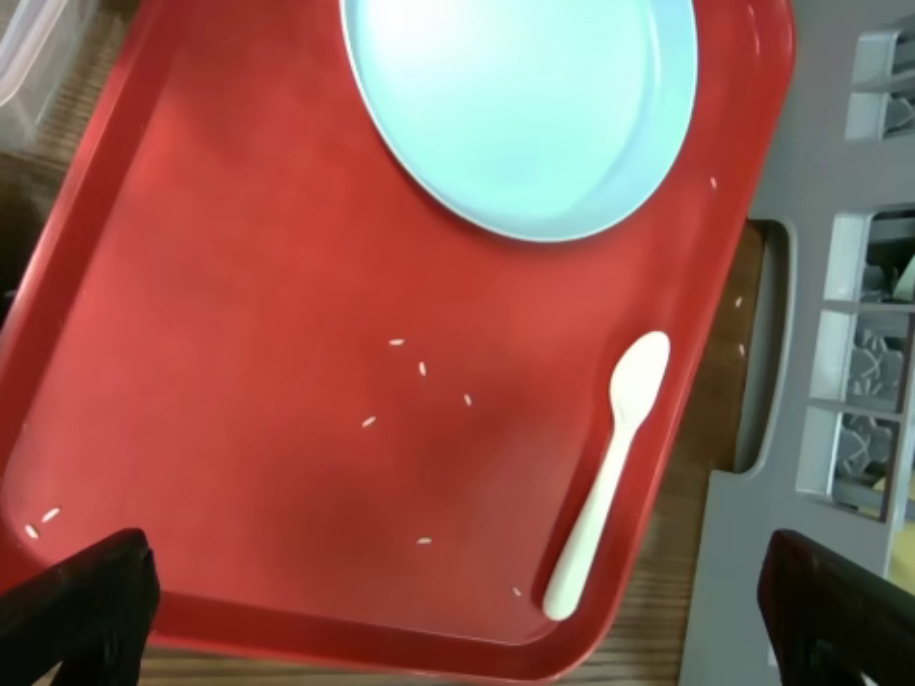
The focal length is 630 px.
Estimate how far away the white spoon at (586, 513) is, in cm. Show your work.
Physical span ≈ 15.7 cm
Edge pixels: (548, 615), (654, 332)
Span in pixels = √((654 − 548)² + (615 − 332)²) = 302 px
Depth = focal length × physical span / span in pixels = 630 × 15.7 / 302 = 32.8 cm
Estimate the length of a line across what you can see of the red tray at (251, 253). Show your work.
Physical span ≈ 30.0 cm
Edge pixels: (62, 190), (687, 393)
Span in pixels = √((687 − 62)² + (393 − 190)²) = 657 px
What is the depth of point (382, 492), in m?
0.28
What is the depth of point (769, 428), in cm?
34.8
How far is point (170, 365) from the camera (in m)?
0.24
